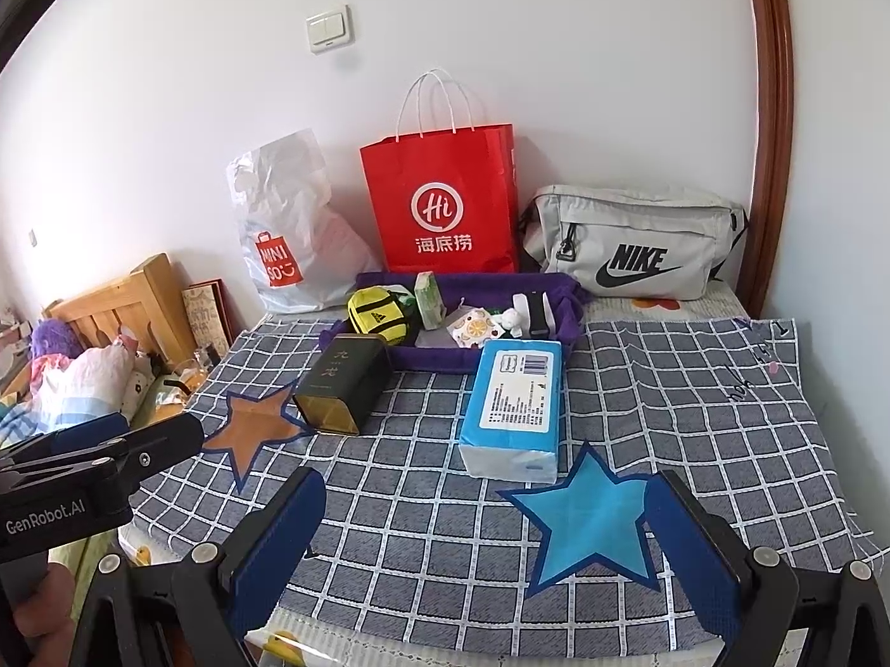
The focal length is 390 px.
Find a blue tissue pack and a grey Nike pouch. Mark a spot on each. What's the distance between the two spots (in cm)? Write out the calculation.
Blue tissue pack: pixel (510, 420), depth ≈ 36.4 cm
Grey Nike pouch: pixel (659, 242), depth ≈ 55.8 cm
Difference in the image plane ≈ 35.0 cm
Depth difference = 55.8 - 36.4 = 19.4 cm
Distance = sqrt(difference in the image plane^2 + depth difference^2) = sqrt(35.0^2 + 19.4^2) = 40.0 cm
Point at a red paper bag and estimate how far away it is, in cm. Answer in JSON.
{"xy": [444, 188], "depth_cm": 57.0}
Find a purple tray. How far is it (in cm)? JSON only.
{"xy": [489, 291], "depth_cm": 64.7}
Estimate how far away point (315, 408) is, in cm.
42.4
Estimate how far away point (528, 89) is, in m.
0.554
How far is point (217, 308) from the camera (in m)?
0.872
